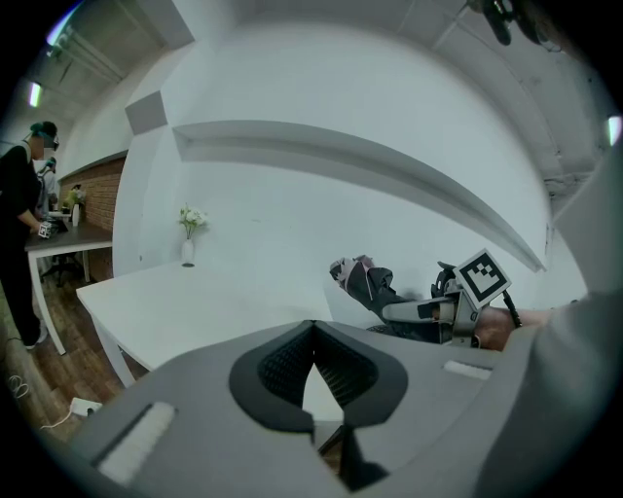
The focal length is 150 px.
### For this image, is the camera closer to the umbrella @ (x=362, y=284) or not, when compared with the spot at pixel (x=274, y=205)?
yep

### Say the depth of the spot at pixel (x=405, y=266). Give it in inches.
The spot at pixel (x=405, y=266) sits about 29.5 in away.

### Which of the spot at pixel (x=414, y=212) and the spot at pixel (x=272, y=130) is at the front, depth-wise?
The spot at pixel (x=272, y=130) is closer.

### Quick one: the spot at pixel (x=218, y=134) or the spot at pixel (x=373, y=124), which is farther out from the camera?
The spot at pixel (x=218, y=134) is more distant.

### How far does the camera sit from the spot at pixel (x=442, y=317)? Give it in inches.
The spot at pixel (x=442, y=317) sits about 5.8 in away.

